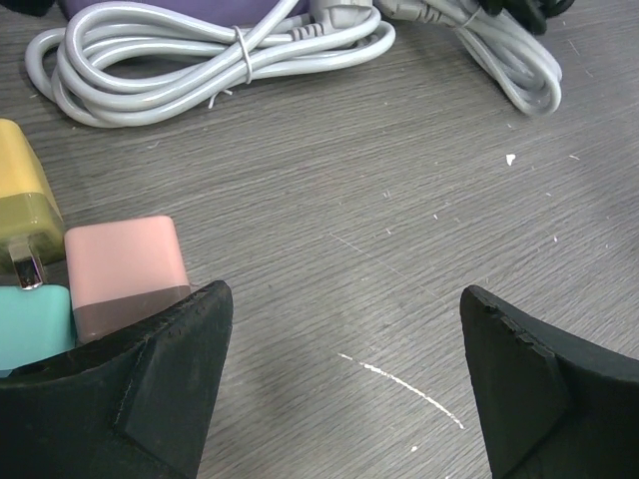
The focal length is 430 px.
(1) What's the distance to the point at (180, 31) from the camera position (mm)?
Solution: roughly 204 millimetres
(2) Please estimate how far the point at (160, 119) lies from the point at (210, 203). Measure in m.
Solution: roughly 0.044 metres
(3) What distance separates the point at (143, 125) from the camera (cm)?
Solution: roughly 20.4 centimetres
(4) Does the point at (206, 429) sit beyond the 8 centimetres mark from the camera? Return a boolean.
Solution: true
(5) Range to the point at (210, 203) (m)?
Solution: roughly 0.215 metres
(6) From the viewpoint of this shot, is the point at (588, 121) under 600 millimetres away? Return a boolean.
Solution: true
